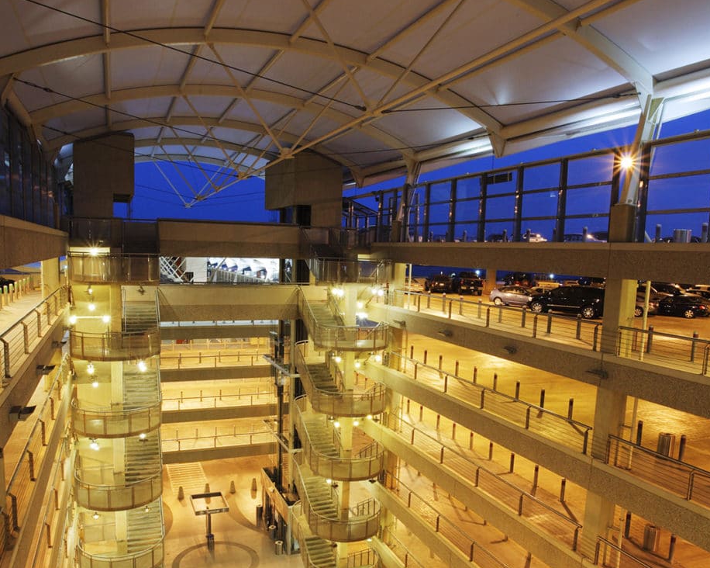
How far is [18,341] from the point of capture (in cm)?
961

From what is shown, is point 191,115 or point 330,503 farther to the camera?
point 191,115

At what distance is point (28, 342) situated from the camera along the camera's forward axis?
8.85 metres

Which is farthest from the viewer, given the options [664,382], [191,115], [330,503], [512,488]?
[191,115]

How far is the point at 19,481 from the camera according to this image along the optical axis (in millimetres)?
8232

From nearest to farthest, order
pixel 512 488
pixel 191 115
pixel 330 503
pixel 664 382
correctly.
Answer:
pixel 664 382 → pixel 512 488 → pixel 330 503 → pixel 191 115

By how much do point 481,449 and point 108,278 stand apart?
1151 cm

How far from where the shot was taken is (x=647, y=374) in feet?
28.1

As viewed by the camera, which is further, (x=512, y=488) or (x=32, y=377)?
(x=512, y=488)

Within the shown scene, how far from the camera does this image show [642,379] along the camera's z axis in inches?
340

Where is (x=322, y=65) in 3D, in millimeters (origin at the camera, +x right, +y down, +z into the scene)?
(-880, -5970, 13463)

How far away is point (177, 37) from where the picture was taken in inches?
429

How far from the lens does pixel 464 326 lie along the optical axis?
1269 cm

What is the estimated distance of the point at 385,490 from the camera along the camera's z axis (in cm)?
1578

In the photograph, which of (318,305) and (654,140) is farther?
(318,305)

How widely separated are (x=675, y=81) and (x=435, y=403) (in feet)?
30.3

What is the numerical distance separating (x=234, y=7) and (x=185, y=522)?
743 inches

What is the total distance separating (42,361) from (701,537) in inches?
460

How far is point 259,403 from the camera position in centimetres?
2240

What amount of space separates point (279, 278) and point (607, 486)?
1659 centimetres

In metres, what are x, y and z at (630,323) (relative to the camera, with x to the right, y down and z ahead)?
(5.24, 0.74, 9.58)

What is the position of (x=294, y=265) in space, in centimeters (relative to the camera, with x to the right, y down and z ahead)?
(-258, -79, 2132)

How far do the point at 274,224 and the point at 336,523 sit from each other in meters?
10.2
